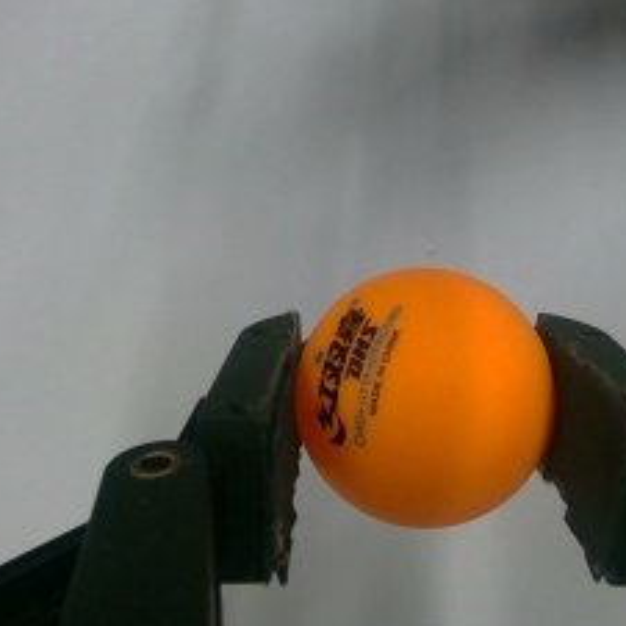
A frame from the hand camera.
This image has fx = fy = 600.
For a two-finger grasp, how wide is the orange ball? About 1.3 inches
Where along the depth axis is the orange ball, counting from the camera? About 2.8 inches
